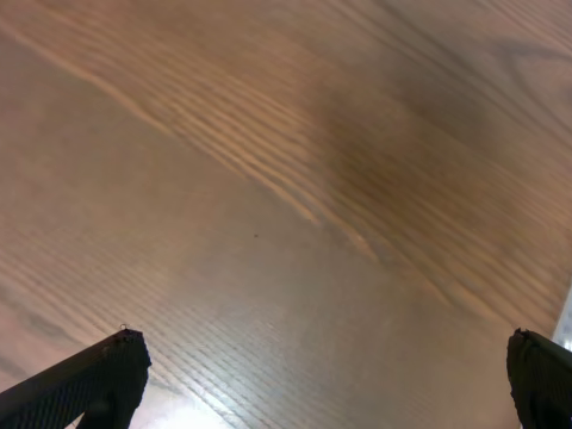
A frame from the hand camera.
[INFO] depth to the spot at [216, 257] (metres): 0.350
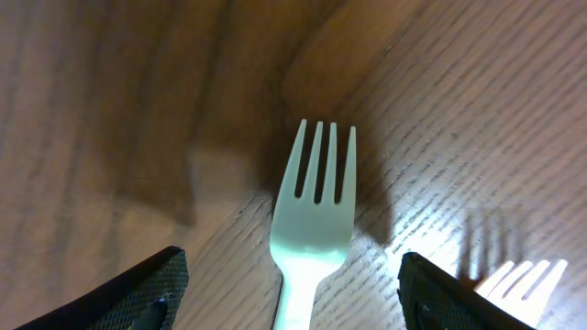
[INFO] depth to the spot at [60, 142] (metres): 0.103
